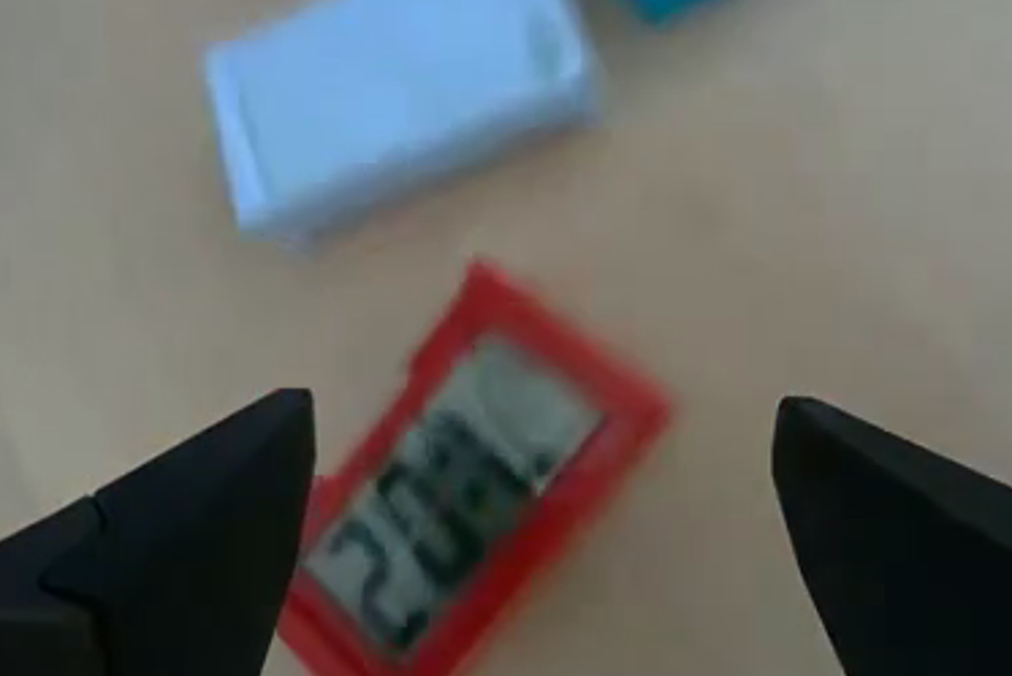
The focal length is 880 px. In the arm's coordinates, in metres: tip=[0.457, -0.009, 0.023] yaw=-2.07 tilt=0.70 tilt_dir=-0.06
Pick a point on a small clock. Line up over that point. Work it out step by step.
Small clock: pixel (465, 492)
Going straight down, the gripper lands at: (567, 441)
Offset right in the picture ≈ -0.015 m
Offset up in the picture ≈ -0.007 m
Picture right, in the arm's axes = (cos(yaw), sin(yaw)) = (cos(-2.07), sin(-2.07)) = (-0.479, -0.878)
Picture up, in the arm's axes = (-sin(yaw), cos(yaw)) = (0.878, -0.479)
Move = offset right · picture right + offset up · picture up = -0.015 · (-0.479, -0.878) + (-0.007) · (0.878, -0.479) = (0.001, 0.017) m
Target = tip + move = (0.457, -0.009) + (0.001, 0.017) = (0.458, 0.008) m
Length of the move = √(0.001² + 0.017²) = 0.017 m
Lined up before moving (within 0.02 m)? 0.017 < 0.02, so yes
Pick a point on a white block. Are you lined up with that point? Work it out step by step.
White block: pixel (400, 63)
Going straight down, the gripper lands at: (567, 441)
Offset right in the picture ≈ -0.023 m
Offset up in the picture ≈ 0.059 m
Picture right, in the arm's axes = (cos(yaw), sin(yaw)) = (cos(-2.07), sin(-2.07)) = (-0.479, -0.878)
Picture up, in the arm's axes = (-sin(yaw), cos(yaw)) = (0.878, -0.479)
Move = offset right · picture right + offset up · picture up = -0.023 · (-0.479, -0.878) + 0.059 · (0.878, -0.479) = (0.063, -0.008) m
Target = tip + move = (0.457, -0.009) + (0.063, -0.008) = (0.520, -0.017) m
Length of the move = √(0.063² + (-0.008)²) = 0.064 m
Lined up (within 0.02 m)? 0.064 ≥ 0.02, so no
